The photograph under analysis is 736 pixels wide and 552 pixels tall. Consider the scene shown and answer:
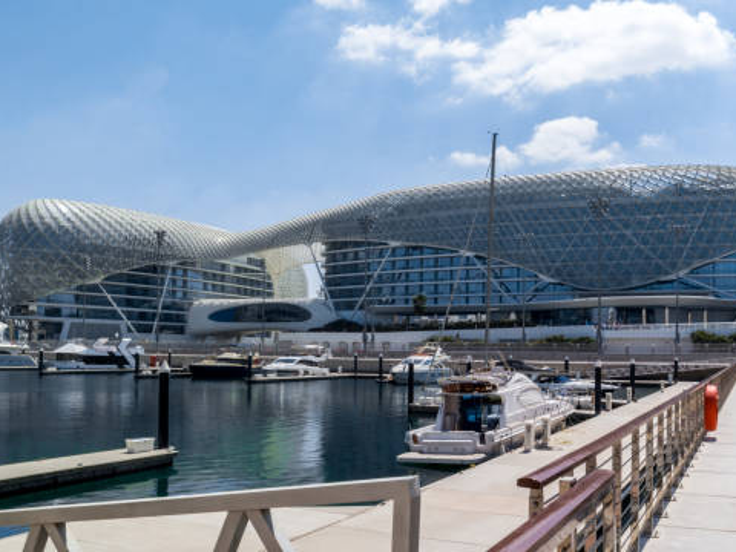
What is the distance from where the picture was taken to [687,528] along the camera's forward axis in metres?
8.98

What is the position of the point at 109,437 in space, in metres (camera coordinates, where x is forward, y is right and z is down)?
(35.24, -11.73, 7.36)

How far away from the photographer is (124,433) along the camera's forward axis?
36732 millimetres

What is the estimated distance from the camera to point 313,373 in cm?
7759

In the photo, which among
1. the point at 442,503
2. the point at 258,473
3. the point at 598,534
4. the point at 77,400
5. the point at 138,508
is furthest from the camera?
the point at 77,400

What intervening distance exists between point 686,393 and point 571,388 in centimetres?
3665

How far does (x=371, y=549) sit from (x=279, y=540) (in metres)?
5.34

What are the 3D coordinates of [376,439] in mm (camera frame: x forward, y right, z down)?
(34973, 393, 7457)

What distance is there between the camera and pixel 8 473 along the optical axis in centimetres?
2142

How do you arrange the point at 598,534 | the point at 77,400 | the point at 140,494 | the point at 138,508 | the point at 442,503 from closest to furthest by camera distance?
1. the point at 138,508
2. the point at 598,534
3. the point at 442,503
4. the point at 140,494
5. the point at 77,400

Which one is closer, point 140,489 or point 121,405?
point 140,489

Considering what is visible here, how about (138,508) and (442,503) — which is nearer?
(138,508)

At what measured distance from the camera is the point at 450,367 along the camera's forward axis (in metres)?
70.2

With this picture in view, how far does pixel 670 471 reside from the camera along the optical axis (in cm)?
1212

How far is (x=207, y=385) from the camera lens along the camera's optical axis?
68302mm

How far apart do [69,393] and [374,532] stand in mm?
55233

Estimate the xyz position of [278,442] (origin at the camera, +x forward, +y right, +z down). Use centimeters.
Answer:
(3405, -396, 737)

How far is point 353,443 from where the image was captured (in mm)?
33630

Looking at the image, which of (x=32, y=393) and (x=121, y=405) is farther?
(x=32, y=393)

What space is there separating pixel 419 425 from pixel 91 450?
1625 centimetres

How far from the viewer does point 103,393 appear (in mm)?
59590

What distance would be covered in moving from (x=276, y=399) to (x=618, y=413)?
1202 inches

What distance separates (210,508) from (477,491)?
375 inches
